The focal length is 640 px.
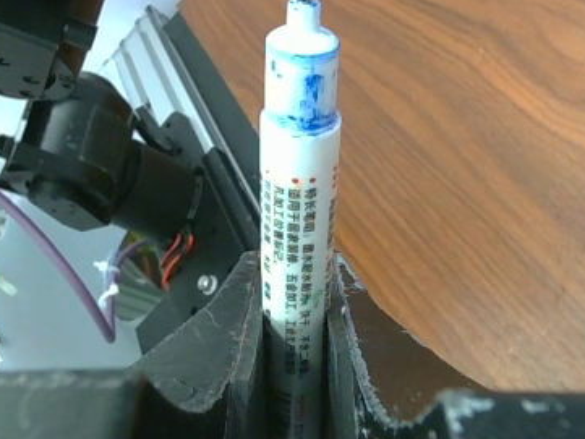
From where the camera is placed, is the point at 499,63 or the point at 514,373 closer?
the point at 514,373

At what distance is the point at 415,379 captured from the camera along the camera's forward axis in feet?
0.255

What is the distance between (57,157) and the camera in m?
0.375

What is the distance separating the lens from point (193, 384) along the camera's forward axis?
3.00 inches

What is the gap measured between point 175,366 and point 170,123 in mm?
481

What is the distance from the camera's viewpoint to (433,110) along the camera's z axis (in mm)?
366

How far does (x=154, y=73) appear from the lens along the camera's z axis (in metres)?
0.621

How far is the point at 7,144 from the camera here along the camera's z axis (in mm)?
363

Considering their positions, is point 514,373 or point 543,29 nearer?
point 514,373

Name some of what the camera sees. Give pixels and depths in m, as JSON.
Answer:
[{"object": "white pen", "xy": [302, 164], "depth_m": 0.087}]

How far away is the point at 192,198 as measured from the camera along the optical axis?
1.516ft

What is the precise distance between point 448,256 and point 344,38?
194 mm

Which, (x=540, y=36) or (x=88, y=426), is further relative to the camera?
(x=540, y=36)

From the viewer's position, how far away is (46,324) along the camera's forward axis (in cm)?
58.0

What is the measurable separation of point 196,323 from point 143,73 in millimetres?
578

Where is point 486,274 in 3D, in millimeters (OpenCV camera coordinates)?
(94, 26, 308)

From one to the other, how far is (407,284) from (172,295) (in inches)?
7.49

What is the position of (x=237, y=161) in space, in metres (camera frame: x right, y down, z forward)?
(-0.042, -0.045, 0.485)
